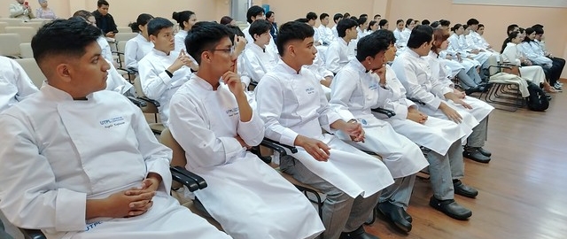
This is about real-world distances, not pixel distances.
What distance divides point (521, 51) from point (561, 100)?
1.15m

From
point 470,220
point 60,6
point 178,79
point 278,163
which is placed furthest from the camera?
point 60,6

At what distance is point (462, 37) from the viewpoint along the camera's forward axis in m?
8.17

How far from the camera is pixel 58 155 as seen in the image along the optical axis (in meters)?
1.22

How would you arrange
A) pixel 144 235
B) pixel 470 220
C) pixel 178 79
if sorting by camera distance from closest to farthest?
pixel 144 235 < pixel 470 220 < pixel 178 79

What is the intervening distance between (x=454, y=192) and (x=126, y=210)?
2276mm

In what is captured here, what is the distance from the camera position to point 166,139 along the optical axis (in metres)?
1.66

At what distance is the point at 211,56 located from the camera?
169 centimetres

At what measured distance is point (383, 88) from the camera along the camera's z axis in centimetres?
256

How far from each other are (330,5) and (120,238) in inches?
470

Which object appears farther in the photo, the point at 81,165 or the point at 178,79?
the point at 178,79

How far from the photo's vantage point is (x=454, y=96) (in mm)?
3279

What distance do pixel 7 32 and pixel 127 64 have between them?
92.0 inches

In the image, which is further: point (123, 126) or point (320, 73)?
point (320, 73)

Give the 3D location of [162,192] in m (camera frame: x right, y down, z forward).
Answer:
(-0.44, 0.27, 1.42)

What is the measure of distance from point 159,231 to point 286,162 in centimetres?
91

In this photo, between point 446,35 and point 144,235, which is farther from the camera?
point 446,35

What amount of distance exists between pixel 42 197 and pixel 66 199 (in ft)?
0.20

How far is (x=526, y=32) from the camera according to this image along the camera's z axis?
790cm

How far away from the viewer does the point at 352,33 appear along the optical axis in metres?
5.24

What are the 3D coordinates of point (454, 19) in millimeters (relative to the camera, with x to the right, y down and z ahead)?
(4670, -2729, 10680)

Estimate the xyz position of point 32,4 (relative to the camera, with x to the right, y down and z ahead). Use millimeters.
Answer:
(-5705, -2606, 8859)

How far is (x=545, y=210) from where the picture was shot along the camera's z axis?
107 inches
